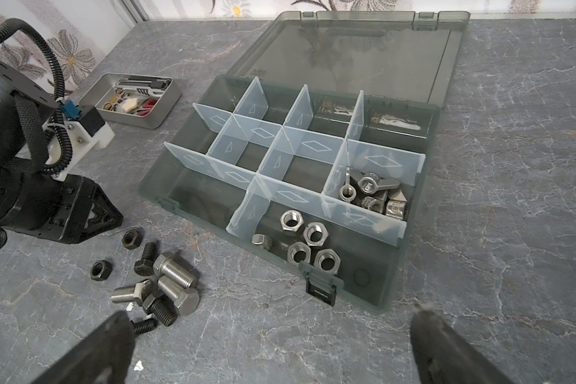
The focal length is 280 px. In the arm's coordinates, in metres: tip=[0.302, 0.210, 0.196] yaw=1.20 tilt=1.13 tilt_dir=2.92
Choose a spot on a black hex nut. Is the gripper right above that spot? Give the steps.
Black hex nut: pixel (101, 268)
Spot straight below the gripper: (335, 371)
Offset right in the image ≈ -0.277 m
Offset up in the image ≈ 0.103 m
Image right, in the arm's axes = (cos(yaw), sin(yaw)) = (cos(1.20), sin(1.20)) = (0.362, 0.932)
Image up, in the arm's axes = (-sin(yaw), cos(yaw)) = (-0.932, 0.362)
Move = offset right * image right + offset up * image up = -0.277 * (0.362, 0.932) + 0.103 * (-0.932, 0.362) = (-0.196, -0.221) m
New position = tip + move = (0.302, 0.210) + (-0.196, -0.221) = (0.106, -0.011) m
Distance to move = sqrt((-0.196)^2 + (-0.221)^2) = 0.295 m
Lined up (within 0.02 m)? 0.295 >= 0.02, so no
